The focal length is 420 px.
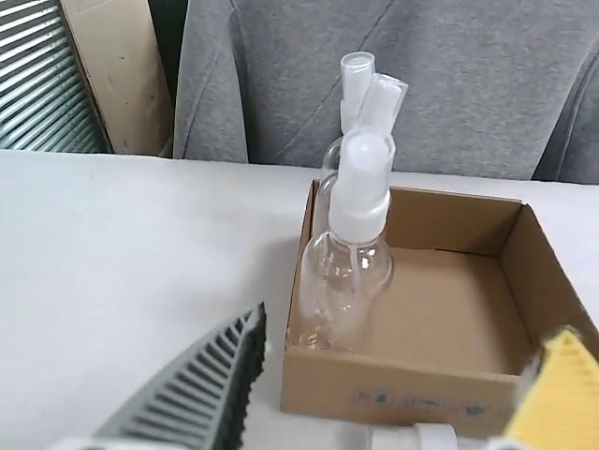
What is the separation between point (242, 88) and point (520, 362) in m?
0.339

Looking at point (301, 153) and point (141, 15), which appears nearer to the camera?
point (301, 153)

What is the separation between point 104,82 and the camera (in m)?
1.059

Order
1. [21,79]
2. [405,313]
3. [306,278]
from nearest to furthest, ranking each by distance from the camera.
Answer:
1. [306,278]
2. [405,313]
3. [21,79]

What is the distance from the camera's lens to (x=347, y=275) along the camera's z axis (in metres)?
0.199

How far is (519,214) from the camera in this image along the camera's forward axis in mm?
299

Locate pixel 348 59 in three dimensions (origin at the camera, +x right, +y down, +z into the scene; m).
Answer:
(0.026, -0.088, 0.223)

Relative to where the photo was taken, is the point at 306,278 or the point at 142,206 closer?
the point at 306,278

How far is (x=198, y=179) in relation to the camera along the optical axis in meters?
0.399

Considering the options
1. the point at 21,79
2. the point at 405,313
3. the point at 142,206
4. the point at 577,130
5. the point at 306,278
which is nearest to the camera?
the point at 306,278

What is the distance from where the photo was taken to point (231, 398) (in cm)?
8.9

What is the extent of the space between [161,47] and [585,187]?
1319mm

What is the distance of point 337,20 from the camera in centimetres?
36.9

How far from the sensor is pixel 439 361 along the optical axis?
252mm

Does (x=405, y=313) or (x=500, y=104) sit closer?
(x=405, y=313)

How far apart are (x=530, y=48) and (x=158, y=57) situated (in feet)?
4.185

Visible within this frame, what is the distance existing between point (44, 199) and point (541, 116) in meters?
0.455

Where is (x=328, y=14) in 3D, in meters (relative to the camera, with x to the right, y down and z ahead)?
(0.024, -0.184, 0.368)

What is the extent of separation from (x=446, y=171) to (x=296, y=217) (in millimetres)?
176

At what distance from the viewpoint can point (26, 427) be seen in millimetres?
211

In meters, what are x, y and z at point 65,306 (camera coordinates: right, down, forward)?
(-0.150, 0.051, 0.272)

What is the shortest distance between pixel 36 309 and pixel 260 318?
222 mm

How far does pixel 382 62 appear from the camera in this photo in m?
0.382
